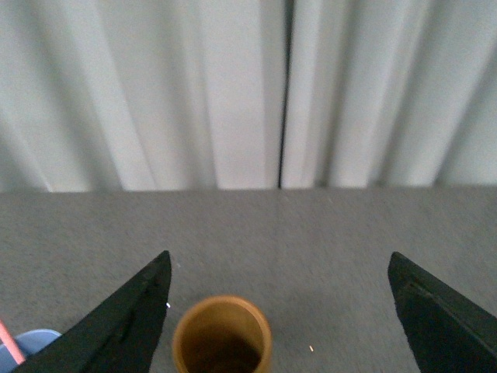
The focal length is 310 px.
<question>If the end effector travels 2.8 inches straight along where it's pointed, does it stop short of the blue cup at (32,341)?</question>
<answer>yes</answer>
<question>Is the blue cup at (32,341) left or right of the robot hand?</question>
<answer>left</answer>
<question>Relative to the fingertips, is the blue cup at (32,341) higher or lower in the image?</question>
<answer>lower</answer>
